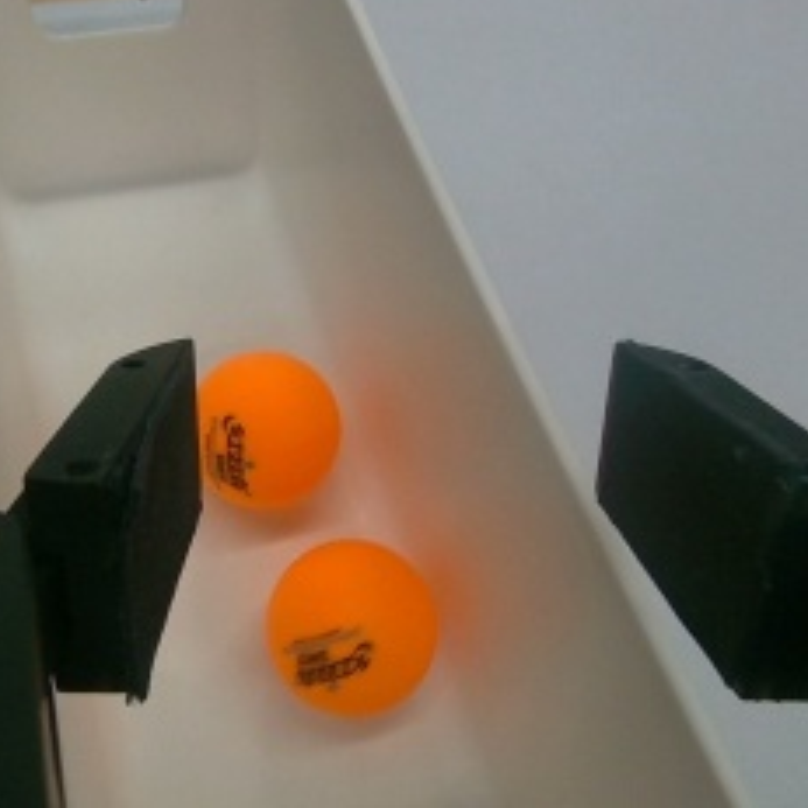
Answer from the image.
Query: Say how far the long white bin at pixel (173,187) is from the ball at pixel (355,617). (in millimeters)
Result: approx. 156 mm
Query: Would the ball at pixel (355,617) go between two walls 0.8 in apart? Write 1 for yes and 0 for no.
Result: 0
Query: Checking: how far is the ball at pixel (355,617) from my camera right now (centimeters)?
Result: approx. 17.2 cm
